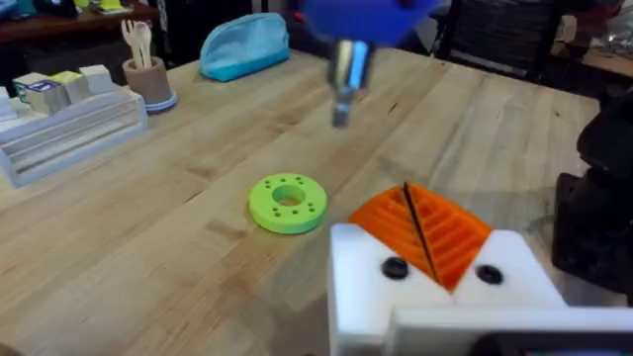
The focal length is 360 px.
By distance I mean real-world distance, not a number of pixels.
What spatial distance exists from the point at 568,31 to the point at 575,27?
2.9 centimetres

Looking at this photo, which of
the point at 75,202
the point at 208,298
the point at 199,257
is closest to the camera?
the point at 208,298

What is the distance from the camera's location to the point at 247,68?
70.8cm

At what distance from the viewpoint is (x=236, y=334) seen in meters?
0.295

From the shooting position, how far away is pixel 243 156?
495mm

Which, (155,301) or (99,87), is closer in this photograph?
(155,301)

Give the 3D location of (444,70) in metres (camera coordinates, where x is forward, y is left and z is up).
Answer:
(0.844, -0.307, 0.260)

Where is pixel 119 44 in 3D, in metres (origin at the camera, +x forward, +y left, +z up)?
(2.300, 1.243, 0.873)

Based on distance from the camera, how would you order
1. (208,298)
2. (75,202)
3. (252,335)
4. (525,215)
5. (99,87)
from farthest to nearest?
(99,87) → (525,215) → (75,202) → (208,298) → (252,335)

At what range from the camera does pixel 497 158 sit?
0.551 meters

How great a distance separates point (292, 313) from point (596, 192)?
34.4cm

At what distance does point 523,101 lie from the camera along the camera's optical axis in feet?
2.423

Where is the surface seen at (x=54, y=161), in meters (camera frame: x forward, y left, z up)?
(0.438, 0.315, 0.024)

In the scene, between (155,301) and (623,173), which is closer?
(155,301)

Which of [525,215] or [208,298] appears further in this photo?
[525,215]

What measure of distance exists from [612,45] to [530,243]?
164.0 centimetres

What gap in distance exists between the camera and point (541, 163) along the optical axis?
0.548 metres

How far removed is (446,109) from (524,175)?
20.9cm

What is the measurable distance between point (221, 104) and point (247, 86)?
89 mm

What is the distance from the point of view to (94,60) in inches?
82.96

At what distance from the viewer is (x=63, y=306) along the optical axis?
0.302 meters

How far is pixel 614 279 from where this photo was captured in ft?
1.180

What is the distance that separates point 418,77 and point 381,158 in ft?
1.182
